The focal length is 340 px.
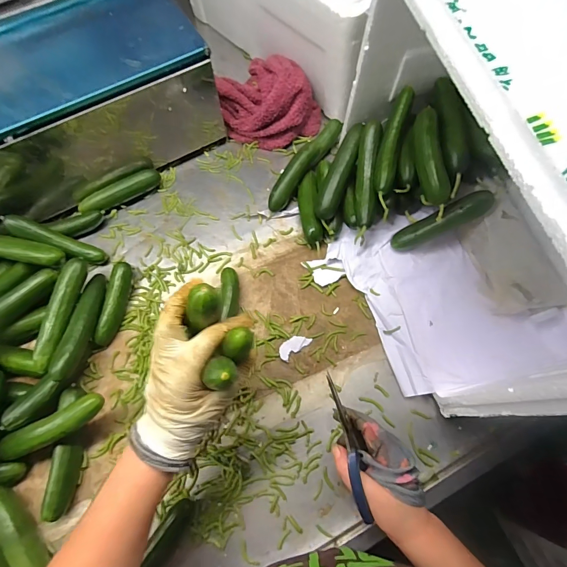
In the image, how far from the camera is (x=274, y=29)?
54.4 centimetres

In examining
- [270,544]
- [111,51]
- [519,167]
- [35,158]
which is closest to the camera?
[519,167]

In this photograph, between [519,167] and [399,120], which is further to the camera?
[399,120]

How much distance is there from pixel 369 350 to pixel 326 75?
1.425 feet

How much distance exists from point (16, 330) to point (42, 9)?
447 millimetres

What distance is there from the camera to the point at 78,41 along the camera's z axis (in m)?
0.453

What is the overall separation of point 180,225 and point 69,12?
1.043ft

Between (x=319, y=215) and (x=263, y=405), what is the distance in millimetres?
276

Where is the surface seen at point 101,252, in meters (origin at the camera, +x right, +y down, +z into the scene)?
(-0.274, -0.046, 0.515)

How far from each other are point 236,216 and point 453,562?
49.6 centimetres

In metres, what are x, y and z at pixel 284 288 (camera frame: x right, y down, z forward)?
(0.002, 0.008, 0.509)

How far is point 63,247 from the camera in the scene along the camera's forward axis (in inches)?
19.20

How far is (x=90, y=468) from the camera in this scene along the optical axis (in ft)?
1.403

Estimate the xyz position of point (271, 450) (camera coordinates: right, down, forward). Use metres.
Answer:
(-0.015, 0.209, 0.429)

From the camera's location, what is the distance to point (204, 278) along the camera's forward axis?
20.34 inches

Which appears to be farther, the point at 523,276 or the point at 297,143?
the point at 297,143

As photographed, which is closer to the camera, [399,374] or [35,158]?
[399,374]

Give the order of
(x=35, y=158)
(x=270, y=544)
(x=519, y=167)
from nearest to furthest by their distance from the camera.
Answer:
(x=519, y=167) → (x=270, y=544) → (x=35, y=158)

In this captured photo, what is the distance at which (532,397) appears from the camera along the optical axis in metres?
0.273

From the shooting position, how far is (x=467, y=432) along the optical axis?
441mm

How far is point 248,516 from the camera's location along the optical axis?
40.6 cm

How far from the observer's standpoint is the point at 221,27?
2.254ft

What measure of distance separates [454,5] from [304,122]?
0.334 meters
